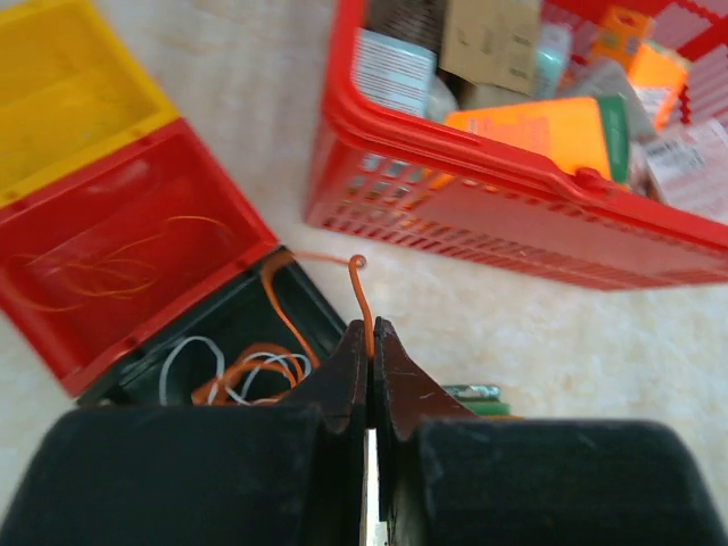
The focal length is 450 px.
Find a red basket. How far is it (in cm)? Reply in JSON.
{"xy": [155, 215], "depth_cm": 38.0}
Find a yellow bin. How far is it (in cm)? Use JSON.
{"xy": [80, 99], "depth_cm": 37.8}
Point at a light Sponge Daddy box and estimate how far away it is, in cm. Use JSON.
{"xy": [393, 68], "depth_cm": 32.1}
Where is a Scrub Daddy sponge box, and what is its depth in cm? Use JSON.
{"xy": [582, 131], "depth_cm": 28.9}
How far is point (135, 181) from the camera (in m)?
0.34
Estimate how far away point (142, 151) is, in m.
0.32
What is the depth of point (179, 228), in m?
0.38
